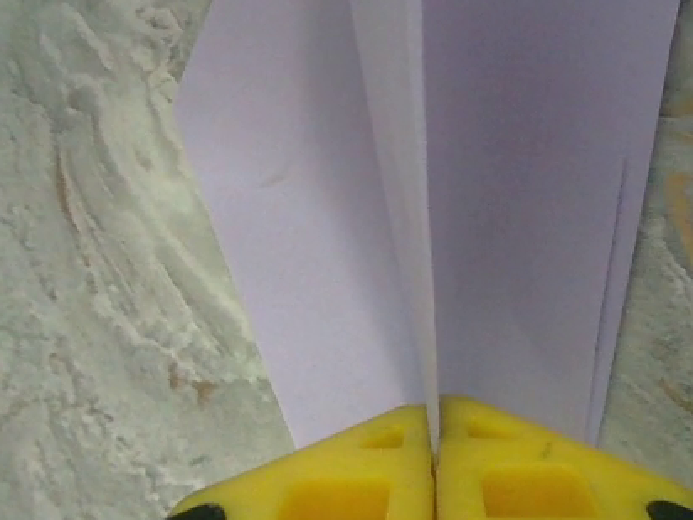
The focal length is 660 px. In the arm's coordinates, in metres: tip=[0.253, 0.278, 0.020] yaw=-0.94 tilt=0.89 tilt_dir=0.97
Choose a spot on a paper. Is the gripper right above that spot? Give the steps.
Paper: at (529, 68)
Going straight down, the gripper lands at: (449, 435)
Offset right in the image ≈ 0.017 m
Offset up in the image ≈ 0.057 m
Image right, in the arm's axes = (cos(yaw), sin(yaw)) = (cos(-0.94), sin(-0.94)) = (0.590, -0.808)
Image up, in the arm's axes = (-sin(yaw), cos(yaw)) = (0.808, 0.590)
Move = offset right * image right + offset up * image up = 0.017 * (0.590, -0.808) + 0.057 * (0.808, 0.590) = (0.056, 0.020) m
Target = tip + move = (0.253, 0.278) + (0.056, 0.020) = (0.309, 0.298) m
Distance to move = sqrt(0.056^2 + 0.020^2) = 0.059 m
Lined up (within 0.02 m)? 0.059 >= 0.02, so no
